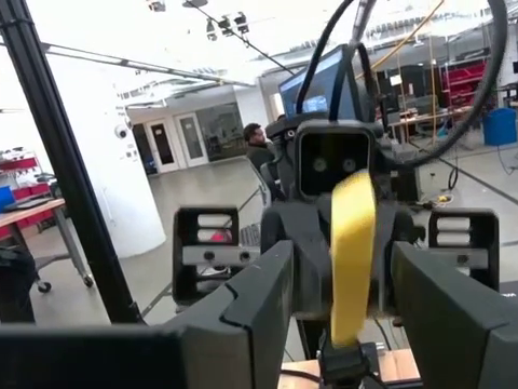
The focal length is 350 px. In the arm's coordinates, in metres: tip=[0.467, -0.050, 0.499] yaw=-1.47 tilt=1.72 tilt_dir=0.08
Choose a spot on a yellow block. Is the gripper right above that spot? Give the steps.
Yellow block: pixel (354, 209)
Where the gripper would land: (343, 255)
Gap right in the image ≈ 0.007 m
Gap up in the image ≈ 0.005 m
Image right, in the arm's axes = (cos(yaw), sin(yaw)) = (cos(-1.47), sin(-1.47)) = (0.101, -0.995)
Image up, in the arm's axes = (-sin(yaw), cos(yaw)) = (0.995, 0.101)
Move = gap right * image right + gap up * image up = 0.007 * (0.101, -0.995) + 0.005 * (0.995, 0.101) = (0.006, -0.006) m
Target = tip + move = (0.467, -0.050) + (0.006, -0.006) = (0.473, -0.056) m
Distance to move = sqrt(0.006^2 + (-0.006)^2) = 0.008 m
Lined up (within 0.02 m)? 0.008 < 0.02, so yes
